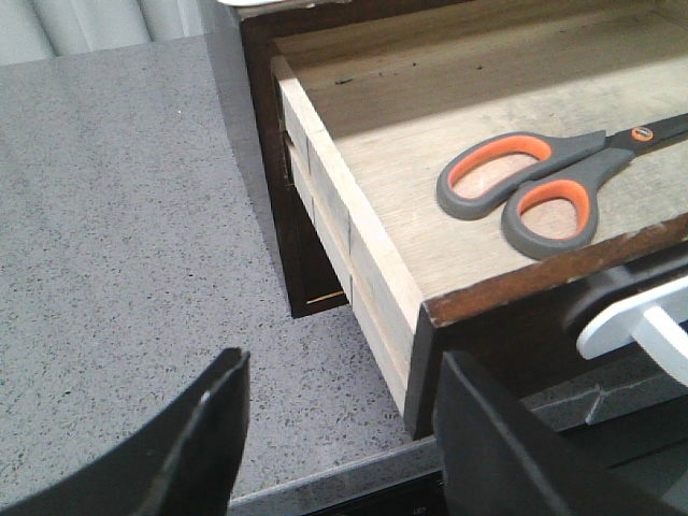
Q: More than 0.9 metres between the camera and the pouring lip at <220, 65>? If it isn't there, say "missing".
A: missing
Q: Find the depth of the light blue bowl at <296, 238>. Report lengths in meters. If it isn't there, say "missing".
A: missing
